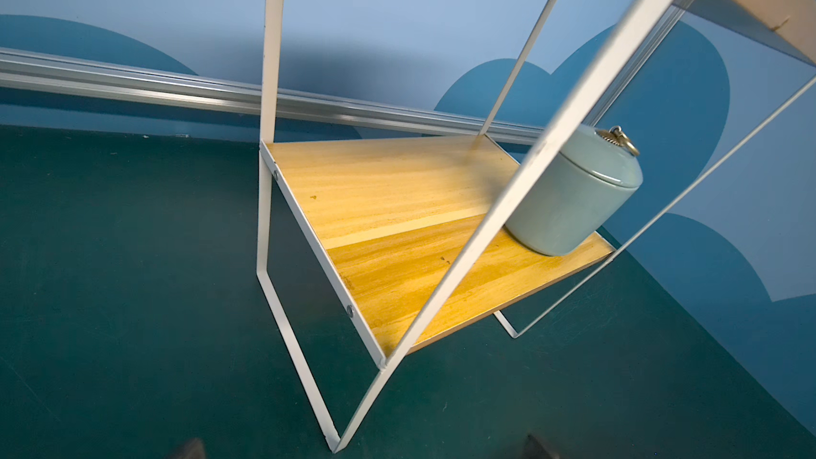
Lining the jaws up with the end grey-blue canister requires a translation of 156 millimeters right and 35 millimeters up.
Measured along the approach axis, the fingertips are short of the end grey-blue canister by 154 millimeters.
